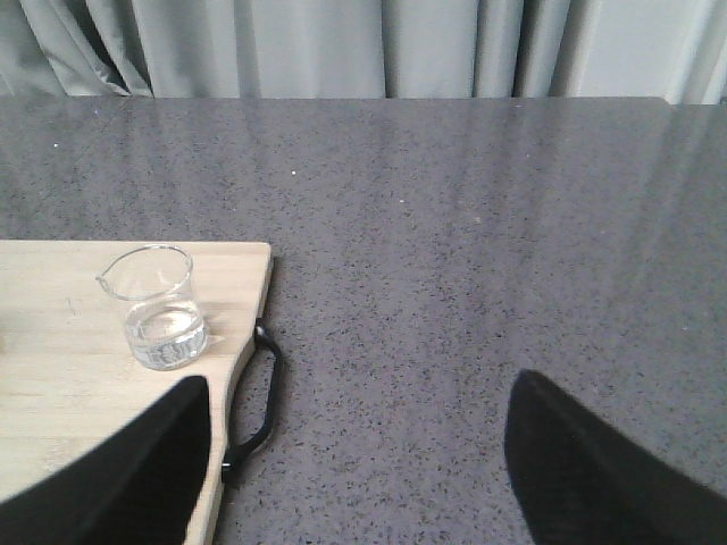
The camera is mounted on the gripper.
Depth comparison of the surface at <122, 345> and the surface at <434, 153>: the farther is the surface at <434, 153>.
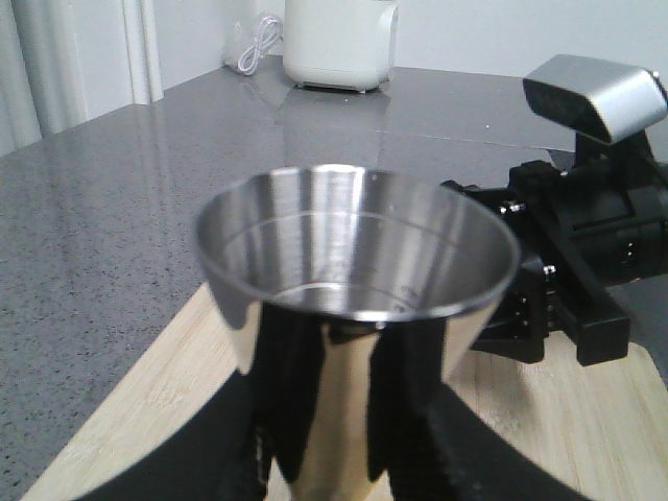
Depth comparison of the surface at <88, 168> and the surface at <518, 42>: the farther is the surface at <518, 42>.
